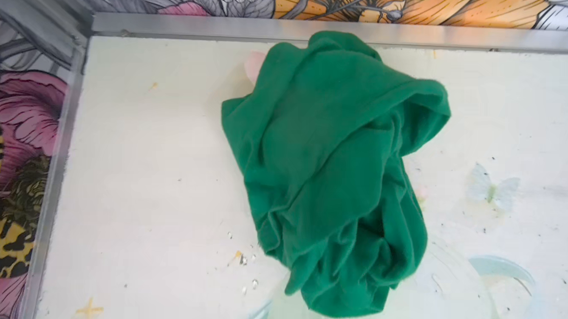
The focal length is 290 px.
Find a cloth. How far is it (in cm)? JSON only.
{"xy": [329, 121], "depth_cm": 16.8}
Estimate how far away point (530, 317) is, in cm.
23.7
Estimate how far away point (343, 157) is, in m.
0.159
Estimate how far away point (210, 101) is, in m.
0.278
